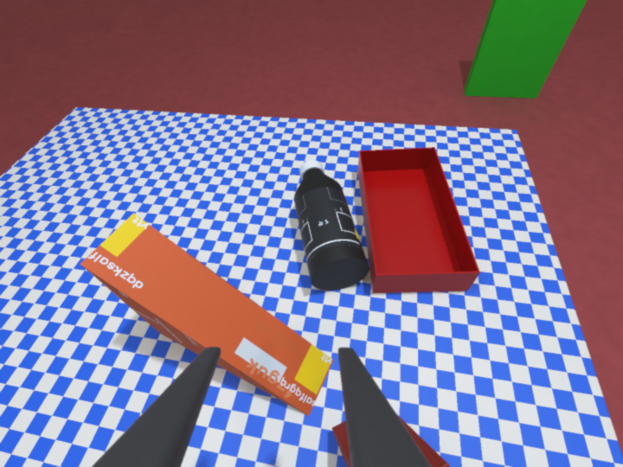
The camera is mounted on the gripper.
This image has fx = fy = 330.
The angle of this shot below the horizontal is 52 degrees.
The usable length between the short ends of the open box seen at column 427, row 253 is 18.2 cm.
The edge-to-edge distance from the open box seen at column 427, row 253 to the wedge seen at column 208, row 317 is 7.8 cm.
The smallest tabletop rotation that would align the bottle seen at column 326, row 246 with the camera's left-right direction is 80 degrees.
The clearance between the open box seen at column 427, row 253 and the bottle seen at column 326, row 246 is 0.5 cm.
